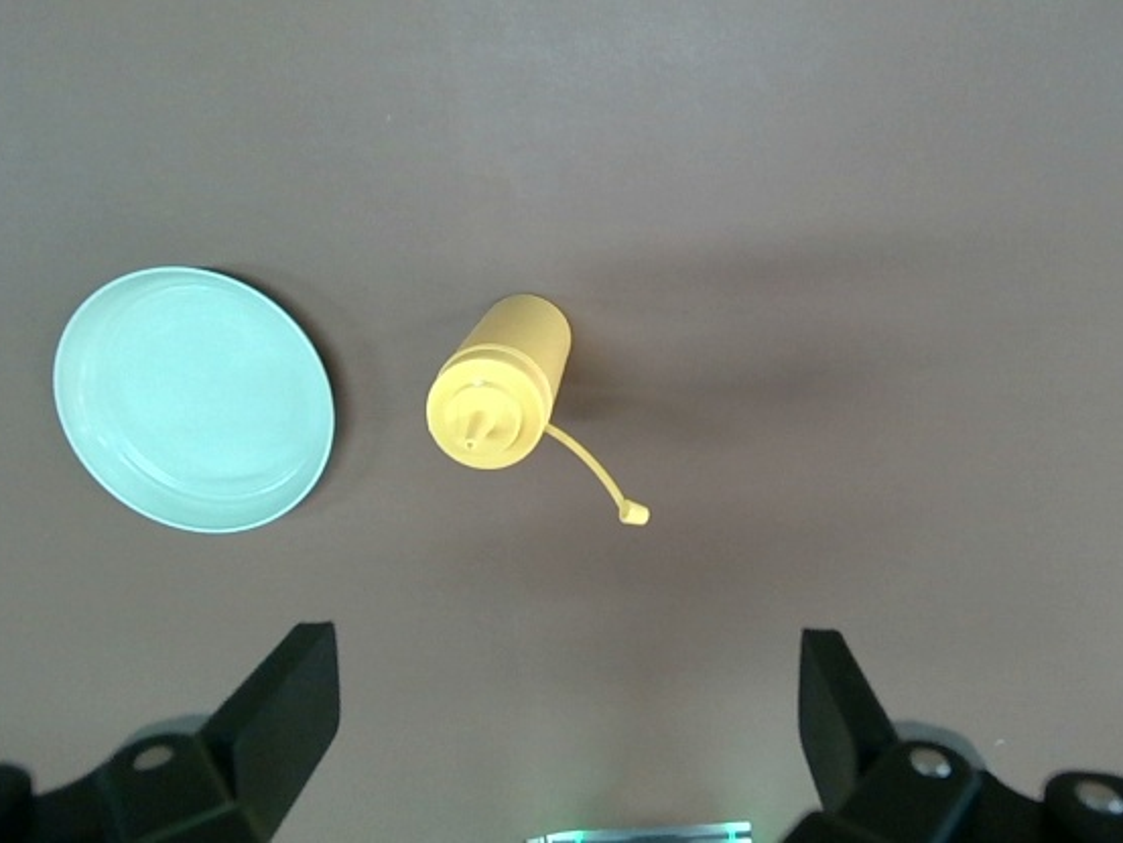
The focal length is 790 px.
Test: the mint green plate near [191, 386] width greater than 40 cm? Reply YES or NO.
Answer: NO
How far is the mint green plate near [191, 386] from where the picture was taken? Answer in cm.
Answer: 57 cm
